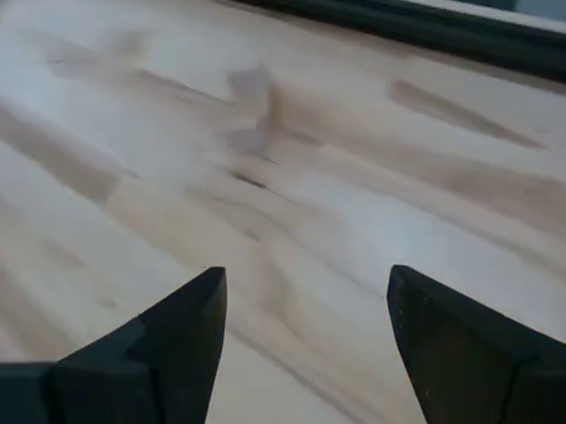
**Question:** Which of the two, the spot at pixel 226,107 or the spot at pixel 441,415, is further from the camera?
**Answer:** the spot at pixel 226,107

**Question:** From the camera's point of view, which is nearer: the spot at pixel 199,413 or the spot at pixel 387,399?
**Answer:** the spot at pixel 199,413

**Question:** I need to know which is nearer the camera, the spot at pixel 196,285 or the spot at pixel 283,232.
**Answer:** the spot at pixel 196,285

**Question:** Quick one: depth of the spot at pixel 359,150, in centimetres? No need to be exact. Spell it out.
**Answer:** twenty-nine centimetres

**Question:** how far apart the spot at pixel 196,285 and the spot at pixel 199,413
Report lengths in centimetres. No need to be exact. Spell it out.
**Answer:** three centimetres

